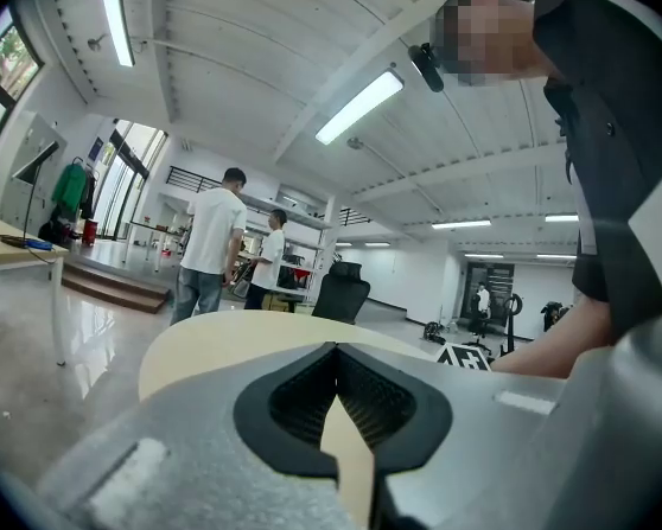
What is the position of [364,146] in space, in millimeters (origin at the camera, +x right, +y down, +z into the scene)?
(485, -1694, 2234)

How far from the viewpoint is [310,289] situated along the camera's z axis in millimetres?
3467

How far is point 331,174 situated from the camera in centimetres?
325.5

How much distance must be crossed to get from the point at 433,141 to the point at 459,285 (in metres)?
4.619

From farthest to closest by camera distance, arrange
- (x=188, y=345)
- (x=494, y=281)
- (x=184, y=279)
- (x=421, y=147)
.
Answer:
(x=494, y=281)
(x=421, y=147)
(x=184, y=279)
(x=188, y=345)

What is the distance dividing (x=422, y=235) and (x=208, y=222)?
514.1cm

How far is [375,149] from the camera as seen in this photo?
2.262 m

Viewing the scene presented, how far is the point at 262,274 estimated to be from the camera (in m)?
1.885

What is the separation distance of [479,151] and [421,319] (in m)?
4.363

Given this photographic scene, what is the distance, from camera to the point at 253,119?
1978 mm

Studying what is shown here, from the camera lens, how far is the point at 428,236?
4.704m

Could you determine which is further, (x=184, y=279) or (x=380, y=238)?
(x=380, y=238)

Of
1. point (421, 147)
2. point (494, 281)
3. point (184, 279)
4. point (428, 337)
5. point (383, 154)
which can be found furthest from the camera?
point (494, 281)

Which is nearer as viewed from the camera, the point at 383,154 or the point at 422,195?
the point at 383,154

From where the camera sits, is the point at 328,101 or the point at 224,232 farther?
the point at 328,101

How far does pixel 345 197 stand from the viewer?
3720mm

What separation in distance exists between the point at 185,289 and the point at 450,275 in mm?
5606

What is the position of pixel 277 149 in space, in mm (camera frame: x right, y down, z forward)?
(-899, -1903, 2571)

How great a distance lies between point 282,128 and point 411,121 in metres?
1.735

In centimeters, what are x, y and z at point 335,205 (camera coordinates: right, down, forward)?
(8.7, -124.1, 360.7)

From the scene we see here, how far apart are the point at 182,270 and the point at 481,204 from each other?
4.464m

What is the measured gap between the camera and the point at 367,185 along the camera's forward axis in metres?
3.363

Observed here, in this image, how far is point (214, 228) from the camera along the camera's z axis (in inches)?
46.03
